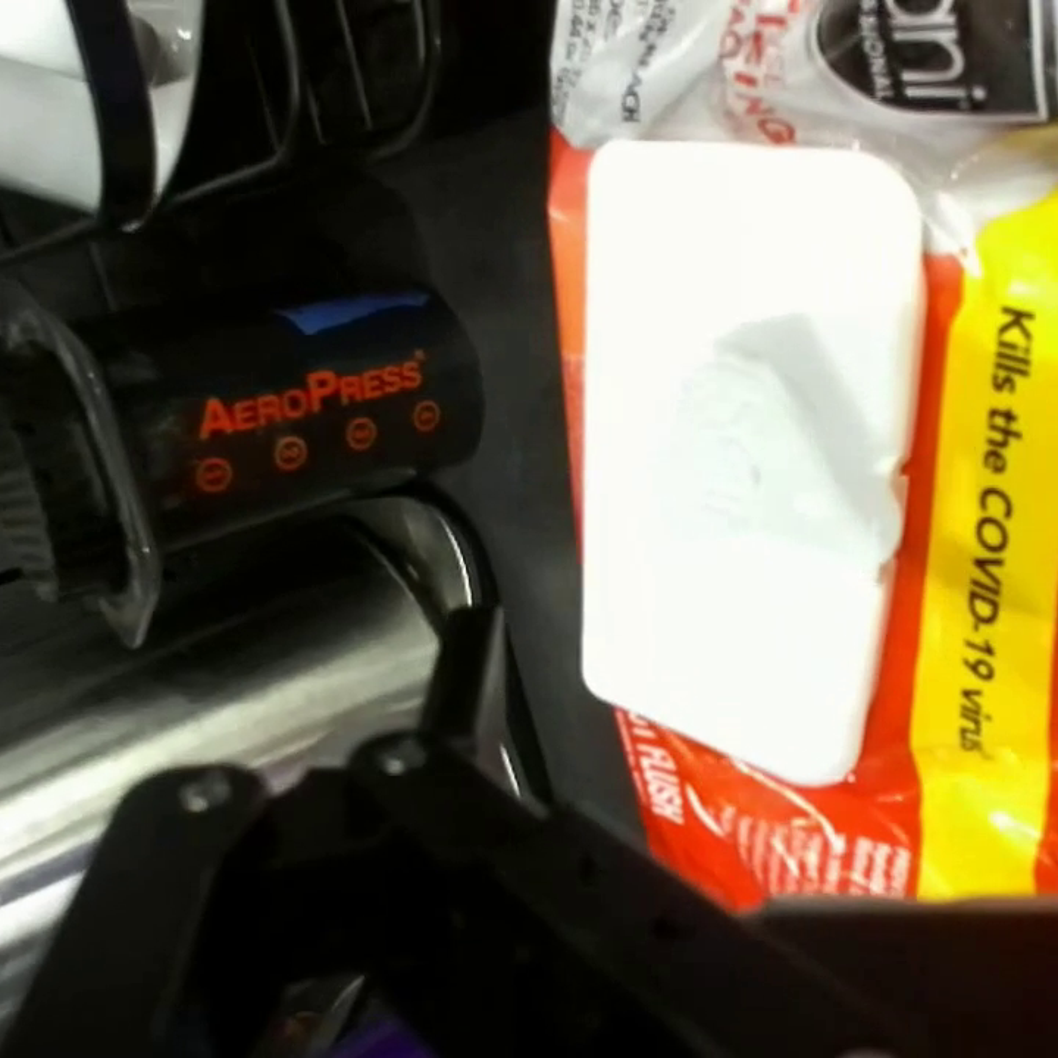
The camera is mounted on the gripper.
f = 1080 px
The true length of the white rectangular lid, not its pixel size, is 110 millimetres.
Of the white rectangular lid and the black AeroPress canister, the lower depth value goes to the white rectangular lid.
